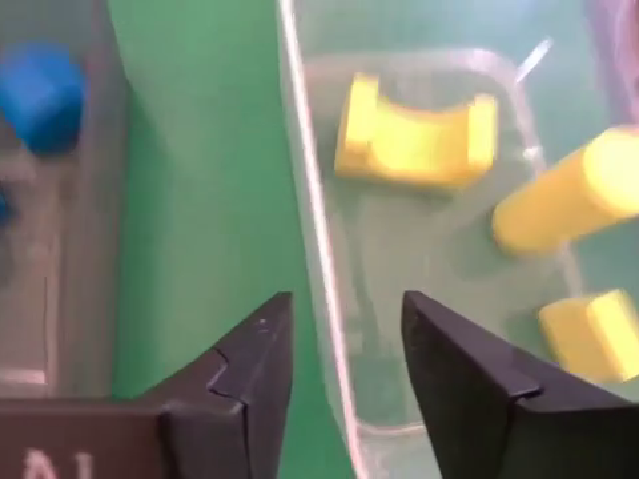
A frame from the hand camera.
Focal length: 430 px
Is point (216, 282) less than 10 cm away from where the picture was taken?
no
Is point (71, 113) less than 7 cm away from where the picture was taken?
no
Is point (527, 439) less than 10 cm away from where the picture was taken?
yes
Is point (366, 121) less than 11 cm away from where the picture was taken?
no
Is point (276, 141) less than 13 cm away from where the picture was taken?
no
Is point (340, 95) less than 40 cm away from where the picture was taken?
yes
